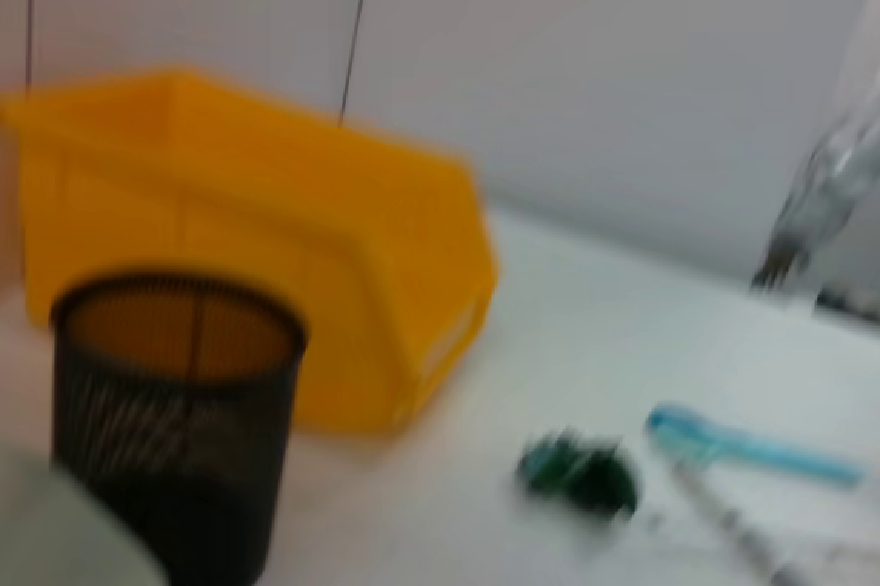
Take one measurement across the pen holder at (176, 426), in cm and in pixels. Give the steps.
True size ≈ 7.6 cm
Edge pixels: (52, 423), (282, 464)
Size in the image = √((282 − 52)² + (464 − 423)²) = 234 px
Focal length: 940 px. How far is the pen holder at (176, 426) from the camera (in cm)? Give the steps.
Depth = focal length × true size ÷ size in the image = 940 × 7.6 ÷ 234 = 30.5 cm
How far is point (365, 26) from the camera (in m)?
0.827
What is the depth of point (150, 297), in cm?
34.7
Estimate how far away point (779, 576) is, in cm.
42.8
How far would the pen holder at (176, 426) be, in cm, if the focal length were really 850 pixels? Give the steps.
Depth = focal length × true size ÷ size in the image = 850 × 7.6 ÷ 234 = 27.6 cm
